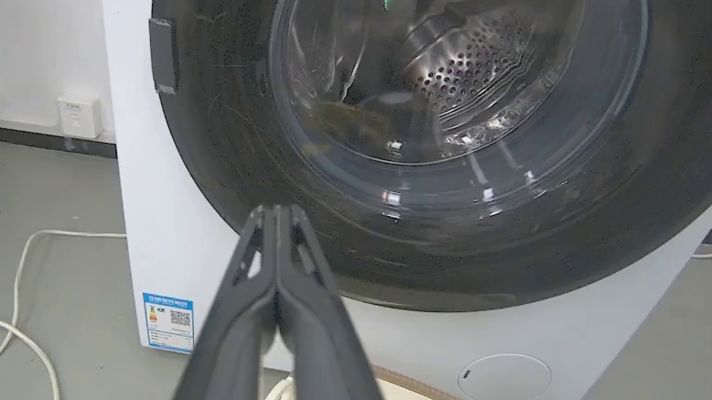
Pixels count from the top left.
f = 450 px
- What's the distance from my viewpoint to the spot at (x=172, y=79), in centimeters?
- 36.4 cm
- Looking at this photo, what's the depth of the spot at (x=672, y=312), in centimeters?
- 96.1 cm
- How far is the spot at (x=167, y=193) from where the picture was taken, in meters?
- 0.472 m
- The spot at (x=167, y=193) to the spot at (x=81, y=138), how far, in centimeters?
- 76.5 cm
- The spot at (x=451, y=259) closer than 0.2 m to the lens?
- no
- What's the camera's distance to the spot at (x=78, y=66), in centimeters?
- 95.2 cm
